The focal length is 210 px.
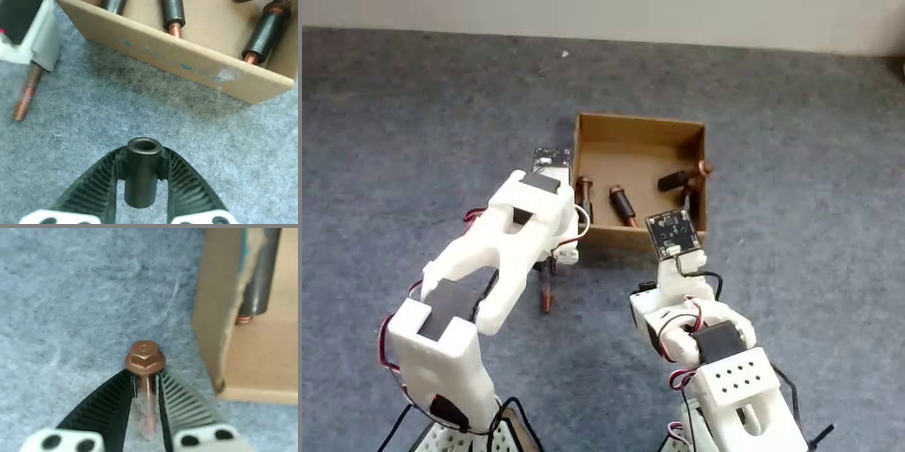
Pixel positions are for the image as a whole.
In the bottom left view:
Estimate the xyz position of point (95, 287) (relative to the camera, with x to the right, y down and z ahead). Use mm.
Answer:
(-25, -24, 98)

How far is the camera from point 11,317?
0.109m

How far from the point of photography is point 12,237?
90mm

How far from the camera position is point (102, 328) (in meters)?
0.108

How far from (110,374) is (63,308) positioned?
0.146 ft

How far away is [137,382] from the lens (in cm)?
11.6

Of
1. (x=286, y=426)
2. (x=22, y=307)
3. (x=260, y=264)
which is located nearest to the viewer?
(x=260, y=264)

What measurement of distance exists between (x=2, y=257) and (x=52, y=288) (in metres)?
0.025

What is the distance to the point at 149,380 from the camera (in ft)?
0.366

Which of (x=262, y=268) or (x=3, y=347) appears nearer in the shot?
(x=262, y=268)

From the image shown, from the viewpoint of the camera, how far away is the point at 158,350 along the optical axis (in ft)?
0.358

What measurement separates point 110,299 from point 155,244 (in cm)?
3.2

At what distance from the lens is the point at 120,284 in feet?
0.316

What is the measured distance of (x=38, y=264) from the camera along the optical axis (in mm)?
95

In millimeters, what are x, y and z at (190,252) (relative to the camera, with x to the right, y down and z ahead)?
(17, -36, 88)

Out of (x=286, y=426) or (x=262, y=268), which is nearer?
(x=262, y=268)

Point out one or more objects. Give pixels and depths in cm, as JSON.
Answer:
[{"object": "copper bolt", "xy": [145, 359], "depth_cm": 10.5}]

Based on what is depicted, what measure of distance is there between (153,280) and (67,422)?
6.9cm
